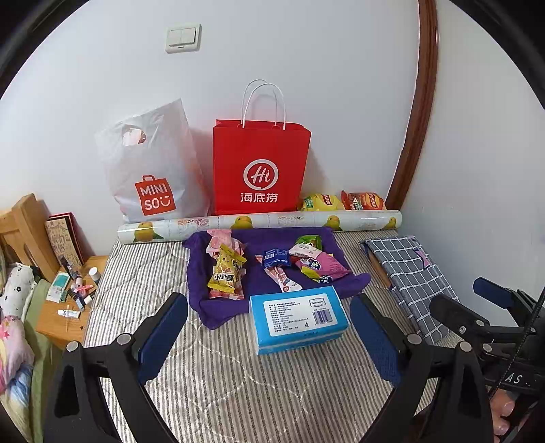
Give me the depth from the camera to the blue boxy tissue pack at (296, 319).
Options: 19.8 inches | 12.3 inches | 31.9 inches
12.3 inches
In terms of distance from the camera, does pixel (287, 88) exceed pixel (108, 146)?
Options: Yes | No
Yes
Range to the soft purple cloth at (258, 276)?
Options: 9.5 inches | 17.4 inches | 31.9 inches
17.4 inches
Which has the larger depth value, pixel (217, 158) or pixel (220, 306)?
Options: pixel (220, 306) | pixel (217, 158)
pixel (217, 158)
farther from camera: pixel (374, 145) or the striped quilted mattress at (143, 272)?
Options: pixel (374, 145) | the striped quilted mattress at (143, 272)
pixel (374, 145)
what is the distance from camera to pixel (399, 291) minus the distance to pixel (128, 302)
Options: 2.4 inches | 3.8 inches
2.4 inches
